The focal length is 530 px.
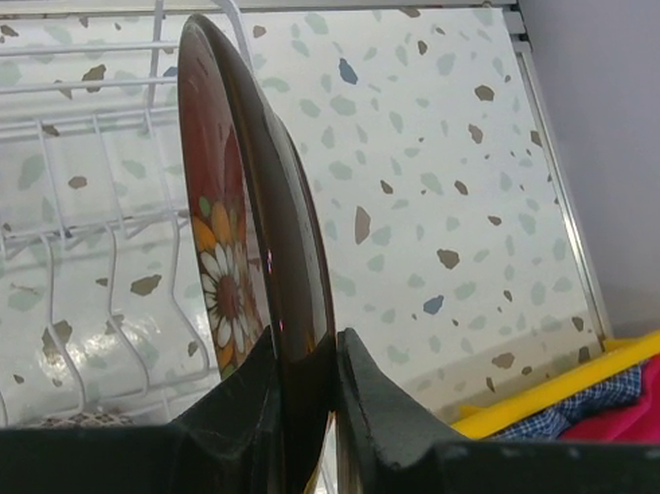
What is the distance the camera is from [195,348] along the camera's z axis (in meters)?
0.320

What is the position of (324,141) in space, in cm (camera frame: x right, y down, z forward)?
(-0.4, -7.5, 38.3)

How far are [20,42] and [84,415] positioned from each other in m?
0.227

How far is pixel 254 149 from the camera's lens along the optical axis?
4.40 inches

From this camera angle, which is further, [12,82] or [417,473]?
[12,82]

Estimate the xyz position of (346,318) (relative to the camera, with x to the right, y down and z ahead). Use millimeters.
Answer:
(11, 49, 361)

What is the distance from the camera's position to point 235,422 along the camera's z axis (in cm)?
8.0

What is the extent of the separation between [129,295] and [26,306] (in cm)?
5.6

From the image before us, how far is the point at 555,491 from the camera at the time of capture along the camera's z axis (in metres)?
0.031

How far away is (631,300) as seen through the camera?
0.468 meters

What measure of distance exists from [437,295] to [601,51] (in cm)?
26.3

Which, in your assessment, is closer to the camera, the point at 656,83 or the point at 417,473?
the point at 417,473

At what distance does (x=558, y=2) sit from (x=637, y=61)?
101mm

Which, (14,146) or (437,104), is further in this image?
(437,104)

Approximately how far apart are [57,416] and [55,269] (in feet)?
0.275

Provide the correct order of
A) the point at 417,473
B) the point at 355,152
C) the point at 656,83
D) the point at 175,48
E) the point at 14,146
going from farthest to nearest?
the point at 656,83
the point at 355,152
the point at 175,48
the point at 14,146
the point at 417,473

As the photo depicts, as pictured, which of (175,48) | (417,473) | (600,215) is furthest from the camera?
(600,215)

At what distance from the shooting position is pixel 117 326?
30.4 cm

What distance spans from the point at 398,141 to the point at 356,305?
13.1cm

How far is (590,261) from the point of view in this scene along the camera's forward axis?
0.468 meters

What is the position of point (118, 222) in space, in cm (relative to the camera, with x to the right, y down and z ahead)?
(-12.7, -1.5, 31.5)

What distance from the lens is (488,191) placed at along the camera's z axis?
429 millimetres

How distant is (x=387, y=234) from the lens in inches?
15.23
